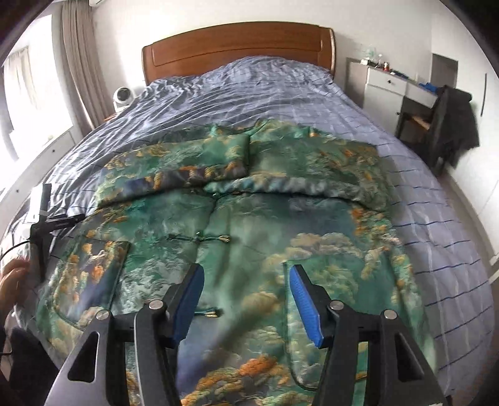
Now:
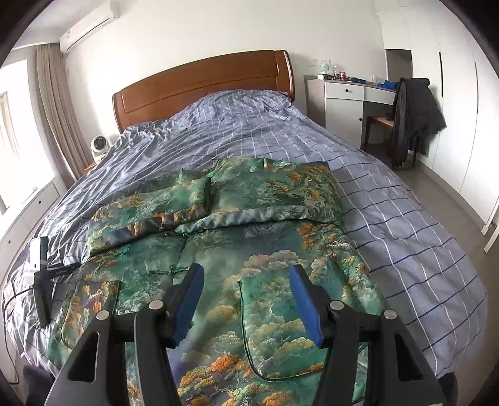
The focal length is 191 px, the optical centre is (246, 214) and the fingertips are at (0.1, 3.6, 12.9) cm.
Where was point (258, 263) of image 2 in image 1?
[307, 244]
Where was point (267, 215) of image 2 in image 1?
[319, 188]
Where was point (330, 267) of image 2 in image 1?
[383, 262]
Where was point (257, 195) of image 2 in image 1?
[307, 163]
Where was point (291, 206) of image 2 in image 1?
[346, 184]
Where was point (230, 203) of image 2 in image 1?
[275, 166]
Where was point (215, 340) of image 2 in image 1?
[250, 337]
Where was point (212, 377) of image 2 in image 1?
[240, 381]
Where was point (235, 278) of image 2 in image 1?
[278, 258]
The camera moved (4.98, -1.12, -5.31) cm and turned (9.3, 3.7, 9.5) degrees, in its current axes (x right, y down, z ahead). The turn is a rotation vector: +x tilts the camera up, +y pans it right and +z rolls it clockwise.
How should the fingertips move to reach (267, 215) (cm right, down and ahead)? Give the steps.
Same point in image 1: (319, 188)
Lens distortion: too large to triangulate
Estimated depth ~ 33.5 cm
Right of the camera = (x - centre x) * depth / focal length = (267 - 246) * 33.5 / 191 = 3.7 cm
Down from the camera = (y - centre y) * depth / focal length = (215 - 214) * 33.5 / 191 = 0.2 cm
Offset = (right, down, depth) - fingertips = (3.7, 0.2, 33.5) - (0.1, 3.6, 12.9) = (3.6, -3.4, 20.6) cm
If I closed now, would that point be between the fingertips? no
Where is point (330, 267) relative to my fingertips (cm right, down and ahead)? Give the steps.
Same point in image 1: (383, 262)
Lens distortion: too large to triangulate
Estimated depth ~ 23.7 cm
Right of the camera ~ 11.5 cm
Down from the camera ~ 7.2 cm
Offset = (right, down, depth) - fingertips = (11.5, 7.2, 23.7) - (0.1, 3.6, 12.9) = (11.4, 3.6, 10.8) cm
If I closed now, would that point be between the fingertips? no
